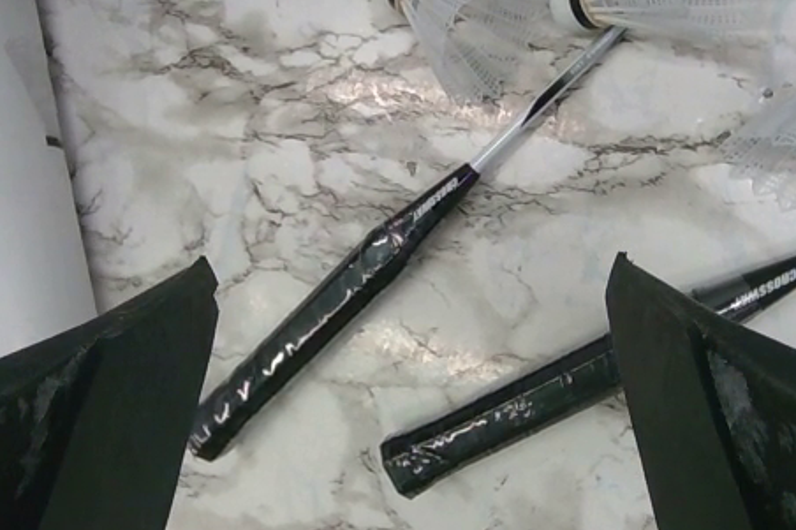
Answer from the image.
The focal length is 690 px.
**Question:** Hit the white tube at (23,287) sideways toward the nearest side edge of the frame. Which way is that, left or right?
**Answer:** left

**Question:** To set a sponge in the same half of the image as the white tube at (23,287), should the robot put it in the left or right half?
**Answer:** left

